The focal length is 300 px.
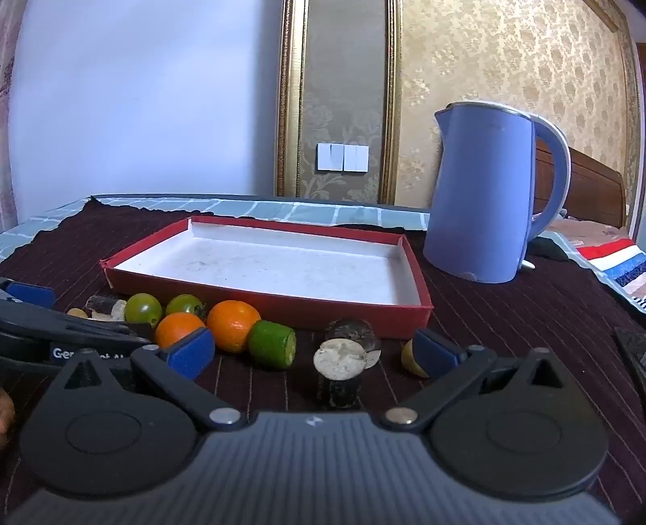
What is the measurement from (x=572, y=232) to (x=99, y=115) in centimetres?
198.2

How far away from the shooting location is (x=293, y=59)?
0.798 metres

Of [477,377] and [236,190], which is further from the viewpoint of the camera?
[236,190]

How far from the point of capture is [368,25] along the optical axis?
0.795 meters

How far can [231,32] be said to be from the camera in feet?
2.680

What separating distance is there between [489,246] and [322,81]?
2.591ft

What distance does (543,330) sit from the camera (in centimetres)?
23.7

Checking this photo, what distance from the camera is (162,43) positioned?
788mm

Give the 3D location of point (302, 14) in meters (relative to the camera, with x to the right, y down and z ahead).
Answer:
(-0.038, -0.788, 0.744)

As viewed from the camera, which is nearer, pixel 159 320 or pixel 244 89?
pixel 159 320

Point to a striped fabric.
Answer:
(618,263)

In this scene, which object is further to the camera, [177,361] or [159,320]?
[159,320]

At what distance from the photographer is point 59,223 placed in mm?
517

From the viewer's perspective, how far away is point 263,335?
20.0 centimetres

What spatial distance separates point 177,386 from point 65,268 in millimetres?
413

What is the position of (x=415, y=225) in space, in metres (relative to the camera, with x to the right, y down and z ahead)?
(0.200, -0.063, 0.571)

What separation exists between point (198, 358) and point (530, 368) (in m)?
0.116

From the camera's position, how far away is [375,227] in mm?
495
